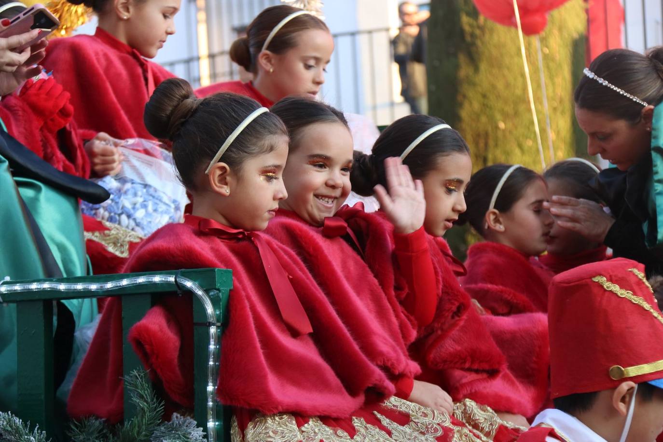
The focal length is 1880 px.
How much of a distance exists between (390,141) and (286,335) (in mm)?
1780

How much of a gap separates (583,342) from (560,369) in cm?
14

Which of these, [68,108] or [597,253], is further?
[597,253]

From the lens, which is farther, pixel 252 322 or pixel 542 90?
pixel 542 90

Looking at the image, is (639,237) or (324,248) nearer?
(324,248)

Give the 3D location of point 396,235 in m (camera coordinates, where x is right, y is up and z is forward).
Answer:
(0.21, -0.05, 5.98)

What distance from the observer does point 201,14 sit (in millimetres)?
25792

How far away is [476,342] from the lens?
245 inches

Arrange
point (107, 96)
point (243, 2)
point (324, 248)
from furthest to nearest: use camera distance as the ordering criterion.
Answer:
point (243, 2) > point (107, 96) > point (324, 248)

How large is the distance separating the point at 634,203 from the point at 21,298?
3.19 m

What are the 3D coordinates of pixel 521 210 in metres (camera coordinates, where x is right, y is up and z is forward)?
(0.81, 0.05, 8.02)

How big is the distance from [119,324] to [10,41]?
1.55 meters

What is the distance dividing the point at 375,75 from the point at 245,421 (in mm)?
19516

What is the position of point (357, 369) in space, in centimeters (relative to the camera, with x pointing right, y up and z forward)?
(7, -42, 525)

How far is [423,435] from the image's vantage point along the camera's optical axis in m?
5.35

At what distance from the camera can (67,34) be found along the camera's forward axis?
8.84m

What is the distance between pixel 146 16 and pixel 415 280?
278cm

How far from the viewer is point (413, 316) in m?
5.99

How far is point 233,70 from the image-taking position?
24.4m

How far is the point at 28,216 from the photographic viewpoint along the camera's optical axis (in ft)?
19.3

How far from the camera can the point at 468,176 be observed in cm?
669

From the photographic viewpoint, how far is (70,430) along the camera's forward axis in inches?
195

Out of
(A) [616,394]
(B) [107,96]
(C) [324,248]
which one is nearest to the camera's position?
(A) [616,394]
